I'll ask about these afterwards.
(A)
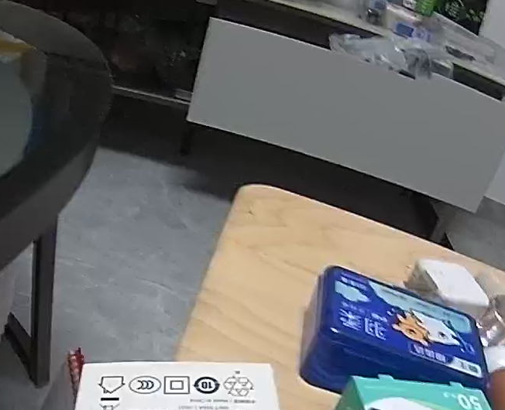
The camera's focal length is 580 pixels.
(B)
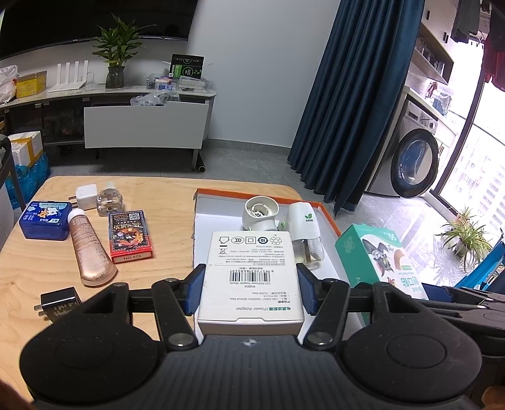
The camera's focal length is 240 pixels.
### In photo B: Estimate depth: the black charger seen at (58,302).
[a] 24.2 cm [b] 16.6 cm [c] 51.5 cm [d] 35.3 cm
[b] 16.6 cm

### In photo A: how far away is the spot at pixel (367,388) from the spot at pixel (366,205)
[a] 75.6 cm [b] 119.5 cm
[b] 119.5 cm

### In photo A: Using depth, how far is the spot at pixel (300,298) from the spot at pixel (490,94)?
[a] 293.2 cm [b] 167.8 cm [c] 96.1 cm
[c] 96.1 cm

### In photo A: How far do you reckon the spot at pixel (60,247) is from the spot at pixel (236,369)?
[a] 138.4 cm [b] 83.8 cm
[b] 83.8 cm

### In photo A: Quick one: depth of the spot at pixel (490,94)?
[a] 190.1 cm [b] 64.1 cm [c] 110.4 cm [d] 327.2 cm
[c] 110.4 cm

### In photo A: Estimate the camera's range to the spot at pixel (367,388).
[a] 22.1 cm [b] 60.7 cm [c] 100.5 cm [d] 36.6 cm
[a] 22.1 cm

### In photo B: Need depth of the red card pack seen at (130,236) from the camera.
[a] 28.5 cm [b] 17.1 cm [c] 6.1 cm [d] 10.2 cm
[a] 28.5 cm

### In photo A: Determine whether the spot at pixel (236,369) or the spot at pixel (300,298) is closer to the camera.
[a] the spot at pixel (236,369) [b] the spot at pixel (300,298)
[a] the spot at pixel (236,369)

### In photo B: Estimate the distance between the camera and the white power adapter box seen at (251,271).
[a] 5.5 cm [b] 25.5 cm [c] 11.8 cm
[c] 11.8 cm

